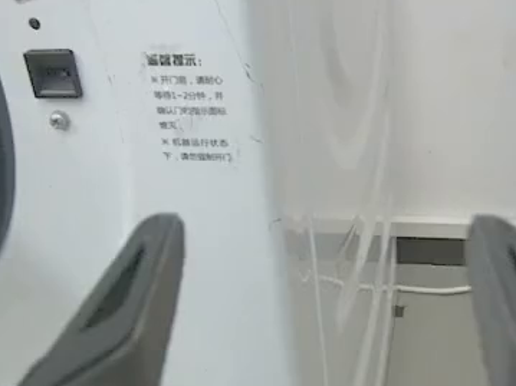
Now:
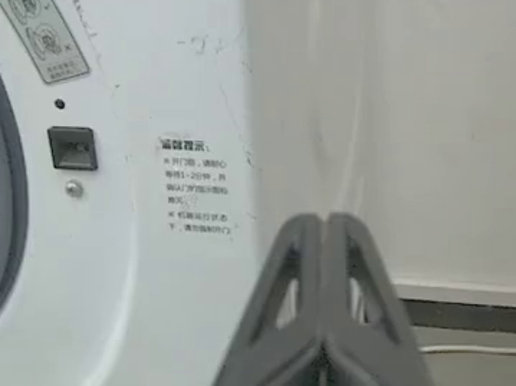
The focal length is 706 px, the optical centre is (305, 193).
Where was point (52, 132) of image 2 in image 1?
[29, 57]
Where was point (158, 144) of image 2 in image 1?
[144, 60]
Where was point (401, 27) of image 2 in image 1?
out of view
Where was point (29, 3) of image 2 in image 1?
out of view
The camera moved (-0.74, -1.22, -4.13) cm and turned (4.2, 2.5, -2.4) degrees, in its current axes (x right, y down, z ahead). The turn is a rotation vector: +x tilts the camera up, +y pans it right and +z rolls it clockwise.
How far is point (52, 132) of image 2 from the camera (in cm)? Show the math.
Same point in image 1: (29, 57)
Lens distortion: small
Corrected for the turn = (29, 57) rotated by (-4.2, -2.5, 2.4) degrees = (1, 96)
Shift in x = 1 - 52 = -51 px
Pixels from centre = 1 - 305 = -304 px
Depth = (focal length × move right - pixels from centre × move ahead) / shift = (706 × (-0.74) - (-304) × (-4.13)) / (-51) = (-522.44 - 1255.52) / (-51) = -1777.96 / (-51) = 34.9 cm
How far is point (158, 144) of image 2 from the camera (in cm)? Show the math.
Same point in image 1: (144, 60)
Lens distortion: small
Corrected for the turn = (144, 60) rotated by (-4.2, -2.5, 2.4) degrees = (118, 105)
Shift in x = 118 - 158 = -40 px
Pixels from centre = 118 - 305 = -187 px
Depth = (focal length × move right - pixels from centre × move ahead) / shift = (706 × (-0.74) - (-187) × (-4.13)) / (-40) = (-522.44 - 772.31) / (-40) = -1294.75 / (-40) = 32.4 cm
